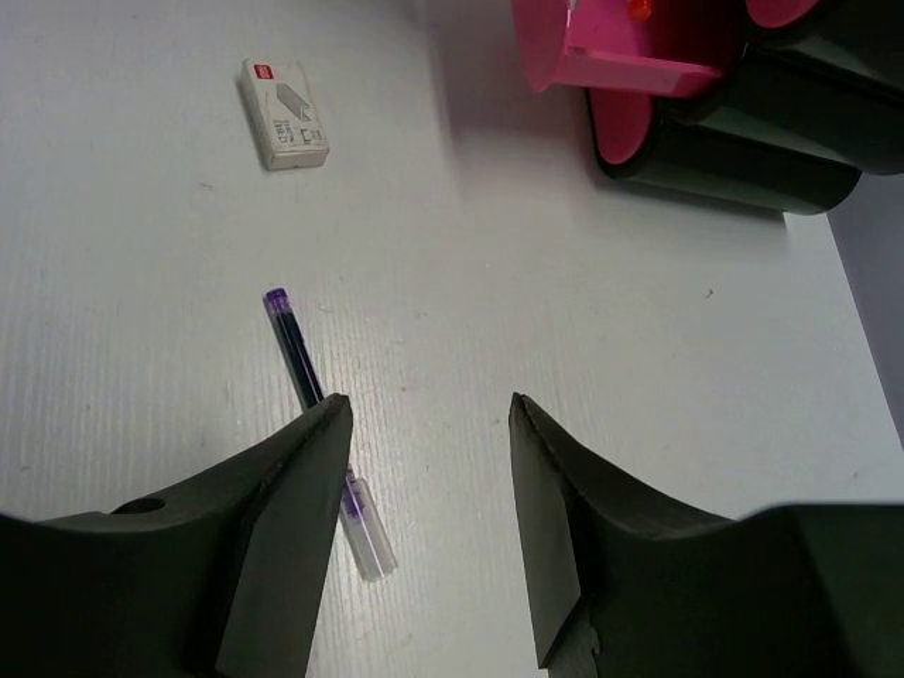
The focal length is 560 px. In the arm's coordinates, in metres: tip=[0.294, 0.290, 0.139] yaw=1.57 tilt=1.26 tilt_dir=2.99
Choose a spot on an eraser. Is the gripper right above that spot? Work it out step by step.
Eraser: pixel (287, 123)
Going straight down, the gripper lands at: (329, 463)
Offset right in the picture: about -0.039 m
Offset up in the picture: about 0.165 m
Picture right, in the arm's axes = (cos(yaw), sin(yaw)) = (cos(1.57), sin(1.57)) = (0.001, 1.000)
Picture up, in the arm's axes = (-sin(yaw), cos(yaw)) = (-1.000, 0.001)
Move = offset right * picture right + offset up * picture up = -0.039 * (0.001, 1.000) + 0.165 * (-1.000, 0.001) = (-0.165, -0.039) m
Goal = tip + move = (0.294, 0.290) + (-0.165, -0.039) = (0.129, 0.251) m
Length of the move = sqrt((-0.165)^2 + (-0.039)^2) = 0.170 m
Lined up (within 0.02 m)? 0.170 >= 0.02, so no
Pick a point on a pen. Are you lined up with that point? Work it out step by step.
Pen: pixel (372, 550)
Going straight down, the gripper lands at: (329, 463)
Offset right in the picture: about 0.023 m
Offset up in the picture: about -0.038 m
Picture right, in the arm's axes = (cos(yaw), sin(yaw)) = (cos(1.57), sin(1.57)) = (0.001, 1.000)
Picture up, in the arm's axes = (-sin(yaw), cos(yaw)) = (-1.000, 0.001)
Move = offset right * picture right + offset up * picture up = 0.023 * (0.001, 1.000) + (-0.038) * (-1.000, 0.001) = (0.038, 0.023) m
Goal = tip + move = (0.294, 0.290) + (0.038, 0.023) = (0.332, 0.313) m
Length of the move = sqrt(0.038^2 + 0.023^2) = 0.044 m
Lined up (within 0.02 m)? 0.044 >= 0.02, so no
